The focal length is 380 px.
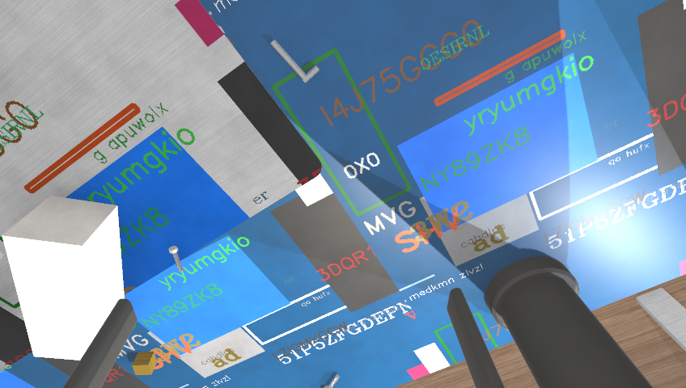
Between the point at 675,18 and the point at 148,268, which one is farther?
the point at 148,268

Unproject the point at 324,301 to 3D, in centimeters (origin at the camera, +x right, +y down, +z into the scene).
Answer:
(-1.9, 11.3, 39.6)

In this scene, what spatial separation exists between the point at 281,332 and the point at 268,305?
44 mm

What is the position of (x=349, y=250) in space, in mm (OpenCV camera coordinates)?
(7, 55, 365)

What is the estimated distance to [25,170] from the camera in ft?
0.994

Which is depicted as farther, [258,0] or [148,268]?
[148,268]

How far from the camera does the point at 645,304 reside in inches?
58.08

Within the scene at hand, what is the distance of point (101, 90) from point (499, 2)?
0.292 metres

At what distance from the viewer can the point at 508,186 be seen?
1.113 feet

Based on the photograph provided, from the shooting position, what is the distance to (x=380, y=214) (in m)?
0.346

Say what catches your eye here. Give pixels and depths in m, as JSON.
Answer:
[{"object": "hex key", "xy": [293, 64], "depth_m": 0.272}, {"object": "block", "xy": [65, 273], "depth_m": 0.287}, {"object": "bolt", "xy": [174, 252], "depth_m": 0.343}]

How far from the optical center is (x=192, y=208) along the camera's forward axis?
330 mm

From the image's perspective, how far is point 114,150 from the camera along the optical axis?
11.78 inches

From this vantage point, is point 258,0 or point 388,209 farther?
point 388,209

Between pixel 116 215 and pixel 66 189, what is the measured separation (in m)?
0.042

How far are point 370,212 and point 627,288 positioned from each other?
0.309 meters

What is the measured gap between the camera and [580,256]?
387 millimetres

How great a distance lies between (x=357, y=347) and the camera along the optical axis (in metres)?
0.437
